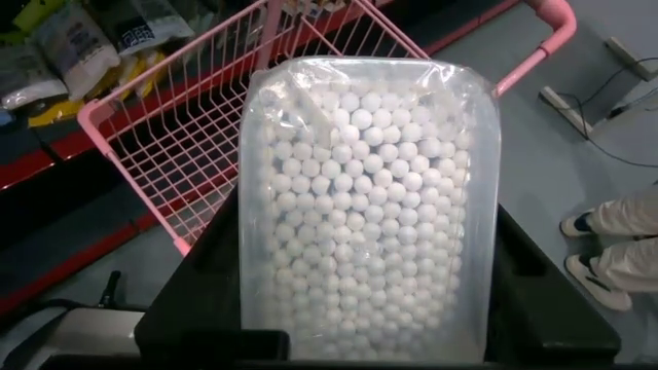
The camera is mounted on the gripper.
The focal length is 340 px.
<question>What distance is there between the spot at pixel 572,260 and the spot at pixel 80,241 in feet? Leave out the unit.</question>
<answer>5.7</answer>
<question>Is the camera more than 9.4 feet away from the spot at pixel 562,259? Write 1 for yes and 0 for no.</question>
<answer>0</answer>
<question>Where along the depth axis is the spot at pixel 80,241, counting from the camera in feet? Leave out the unit.</question>
<answer>3.2</answer>
<question>Which is the far one, the spot at pixel 74,274 or the spot at pixel 605,155?</question>
<answer>spot at pixel 605,155</answer>
